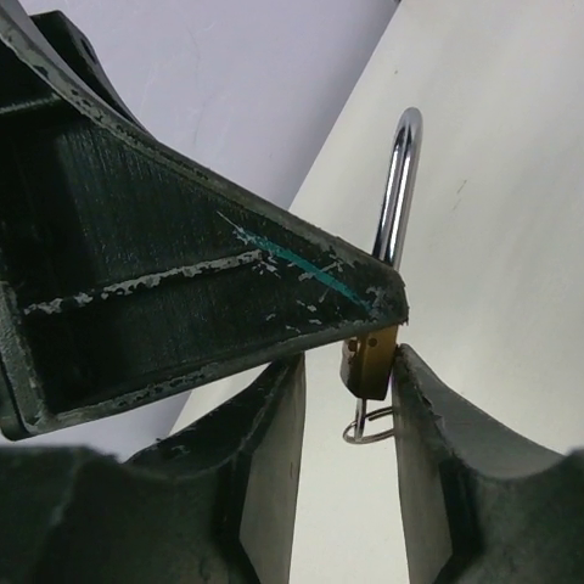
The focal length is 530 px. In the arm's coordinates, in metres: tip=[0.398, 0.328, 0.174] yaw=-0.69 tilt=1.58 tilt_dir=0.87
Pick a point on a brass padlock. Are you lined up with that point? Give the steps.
Brass padlock: pixel (368, 352)
Where the gripper would land if lowered vertically: (346, 353)
Error right in the picture: about 0.012 m
Error up in the picture: about -0.007 m
Picture right, in the arm's axes = (cos(yaw), sin(yaw)) = (cos(-0.69), sin(-0.69)) = (0.771, -0.637)
Picture up, in the arm's axes = (-sin(yaw), cos(yaw)) = (0.637, 0.771)
Move = error right * picture right + error up * picture up = 0.012 * (0.771, -0.637) + (-0.007) * (0.637, 0.771) = (0.005, -0.013) m
Goal = tip + move = (0.398, 0.328) + (0.005, -0.013) = (0.403, 0.315) m
Distance to move = sqrt(0.005^2 + (-0.013)^2) = 0.014 m
Lined up (within 0.02 m)? 0.014 < 0.02, so yes
